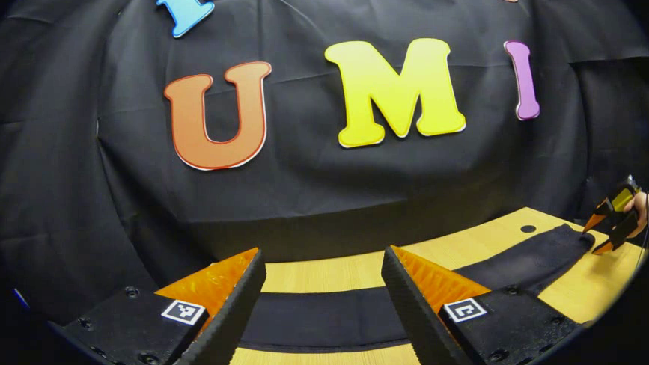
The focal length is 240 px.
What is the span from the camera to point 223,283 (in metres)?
0.104

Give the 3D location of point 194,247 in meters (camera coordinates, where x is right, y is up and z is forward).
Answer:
(-0.214, -0.129, 0.343)

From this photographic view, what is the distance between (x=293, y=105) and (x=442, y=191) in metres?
0.234

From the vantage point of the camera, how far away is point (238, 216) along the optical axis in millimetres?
297

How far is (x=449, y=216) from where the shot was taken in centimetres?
33.4

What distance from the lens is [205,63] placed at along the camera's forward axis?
0.245 meters

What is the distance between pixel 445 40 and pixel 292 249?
40.1cm

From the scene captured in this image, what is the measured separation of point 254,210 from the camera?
295mm

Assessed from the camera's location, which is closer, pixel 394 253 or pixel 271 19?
pixel 394 253

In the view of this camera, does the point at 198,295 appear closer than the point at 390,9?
Yes

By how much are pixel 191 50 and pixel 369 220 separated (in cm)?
35.9

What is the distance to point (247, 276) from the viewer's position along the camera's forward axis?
115mm

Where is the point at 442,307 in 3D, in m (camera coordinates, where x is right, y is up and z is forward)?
(0.045, -0.058, 0.075)

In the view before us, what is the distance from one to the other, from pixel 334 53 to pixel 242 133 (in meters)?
0.154

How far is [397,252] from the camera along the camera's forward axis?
14.2cm

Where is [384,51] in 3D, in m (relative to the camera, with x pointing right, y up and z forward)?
(0.072, 0.176, 0.241)

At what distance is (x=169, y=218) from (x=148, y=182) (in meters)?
0.069

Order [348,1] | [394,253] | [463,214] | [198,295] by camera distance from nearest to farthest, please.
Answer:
[198,295] < [394,253] < [348,1] < [463,214]

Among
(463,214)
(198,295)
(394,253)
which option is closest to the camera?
(198,295)

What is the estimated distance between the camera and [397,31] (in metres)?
0.234

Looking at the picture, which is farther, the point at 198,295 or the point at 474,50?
the point at 474,50

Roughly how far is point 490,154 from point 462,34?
0.651ft

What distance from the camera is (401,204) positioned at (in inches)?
12.22
